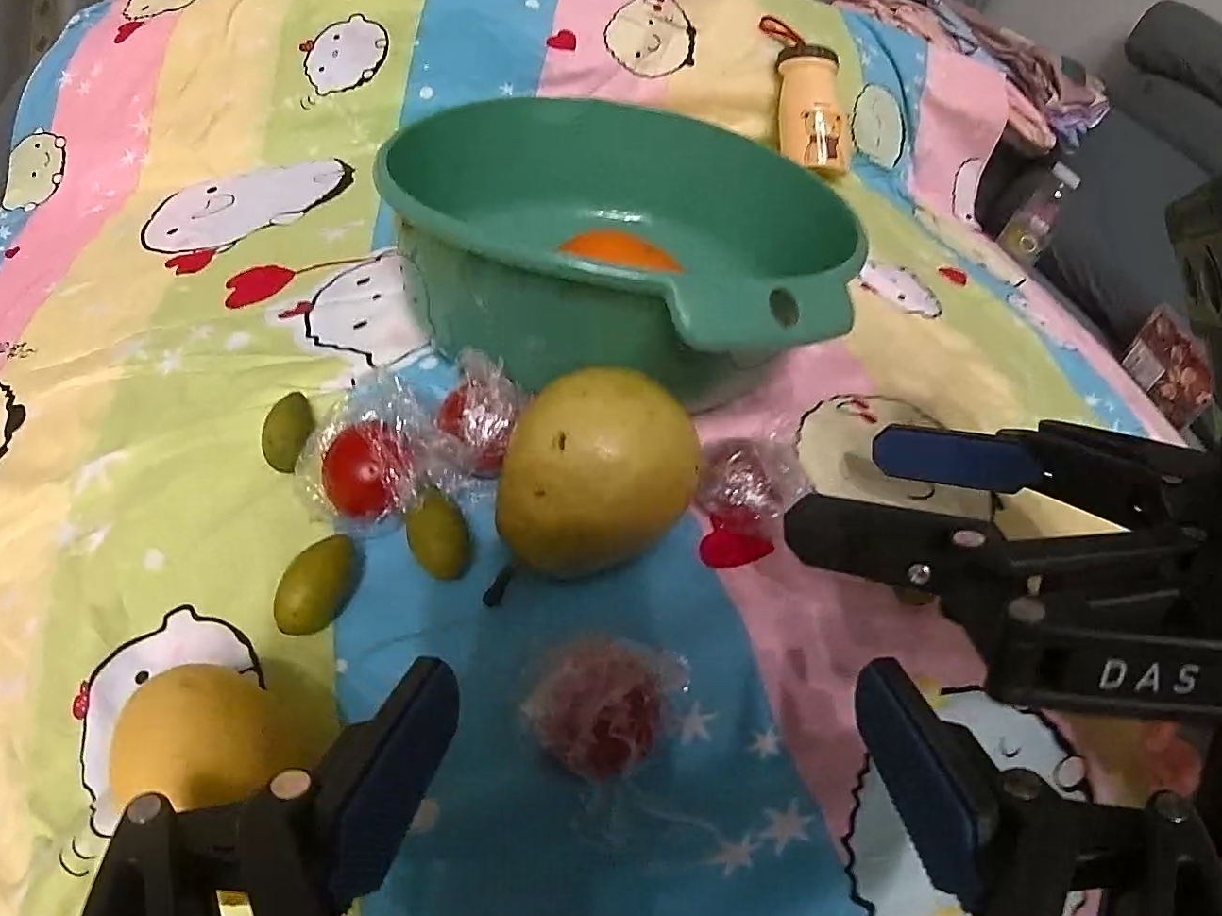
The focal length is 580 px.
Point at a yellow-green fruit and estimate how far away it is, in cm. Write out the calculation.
Pixel: (602, 458)
Endpoints: (513, 552), (670, 395)
Apparent span = √((670 − 513)² + (552 − 395)²) = 222 px
Physical span ≈ 6.1 cm
Depth = focal length × physical span ÷ apparent span = 580 × 6.1 ÷ 222 = 15.9 cm
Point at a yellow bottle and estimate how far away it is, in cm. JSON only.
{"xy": [812, 126], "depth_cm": 44.7}
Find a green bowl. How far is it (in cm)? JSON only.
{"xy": [486, 185], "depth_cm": 26.2}
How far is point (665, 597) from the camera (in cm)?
17.5
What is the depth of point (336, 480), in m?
0.153
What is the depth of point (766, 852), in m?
0.128
